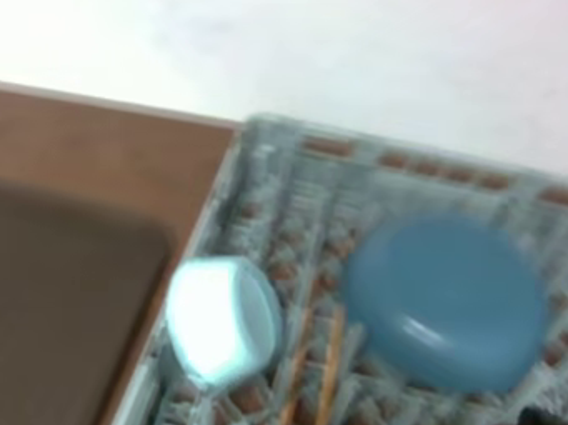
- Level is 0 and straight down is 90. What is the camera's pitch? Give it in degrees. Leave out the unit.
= 43
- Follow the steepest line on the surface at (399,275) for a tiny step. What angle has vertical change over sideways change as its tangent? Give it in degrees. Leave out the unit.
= 6
